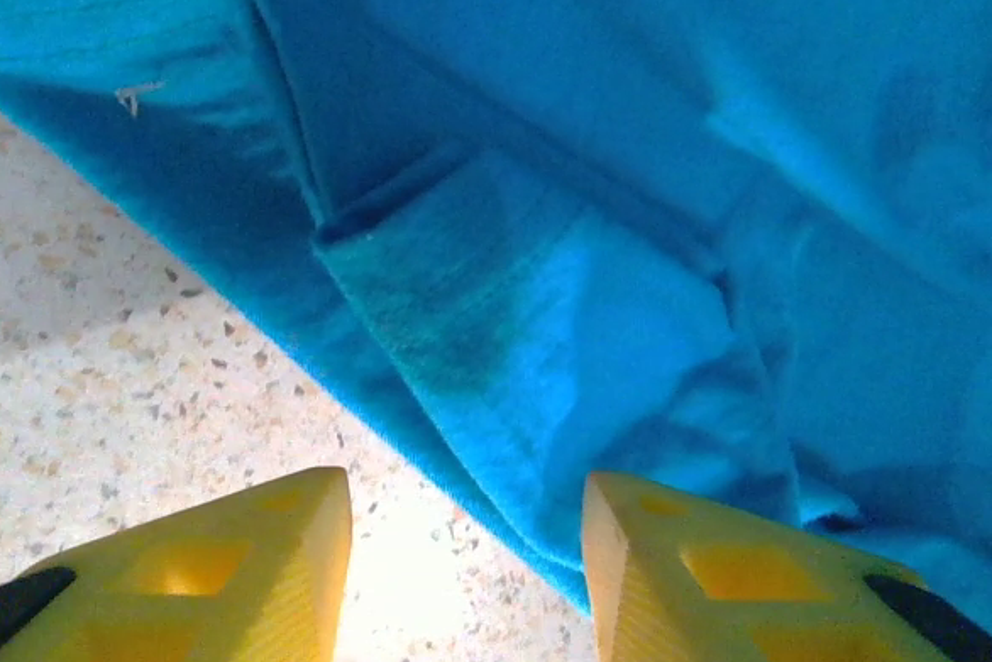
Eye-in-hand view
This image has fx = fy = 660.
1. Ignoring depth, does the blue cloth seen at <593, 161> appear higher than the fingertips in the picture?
Yes.
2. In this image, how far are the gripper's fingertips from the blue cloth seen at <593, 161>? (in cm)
The blue cloth seen at <593, 161> is 7.7 centimeters away.
